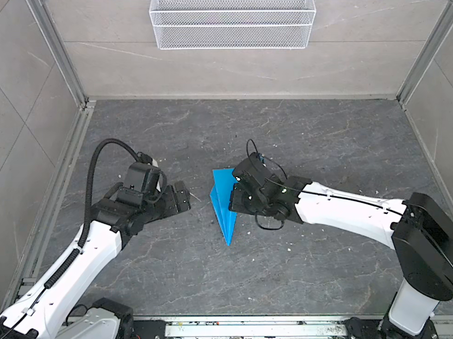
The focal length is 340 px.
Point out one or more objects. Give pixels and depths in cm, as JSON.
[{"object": "aluminium frame rail", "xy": [23, 281], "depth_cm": 85.3}]
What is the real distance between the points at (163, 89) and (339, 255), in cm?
80.1
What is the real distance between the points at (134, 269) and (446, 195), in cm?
94.3
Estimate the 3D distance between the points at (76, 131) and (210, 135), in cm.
48.2
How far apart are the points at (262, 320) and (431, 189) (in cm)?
62.9
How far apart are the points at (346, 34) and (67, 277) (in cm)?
99.2
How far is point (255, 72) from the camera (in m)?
1.188
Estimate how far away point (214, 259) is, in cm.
86.4
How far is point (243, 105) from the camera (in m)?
1.214
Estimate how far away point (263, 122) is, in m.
1.166
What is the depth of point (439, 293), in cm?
47.2
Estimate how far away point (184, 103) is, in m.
1.229
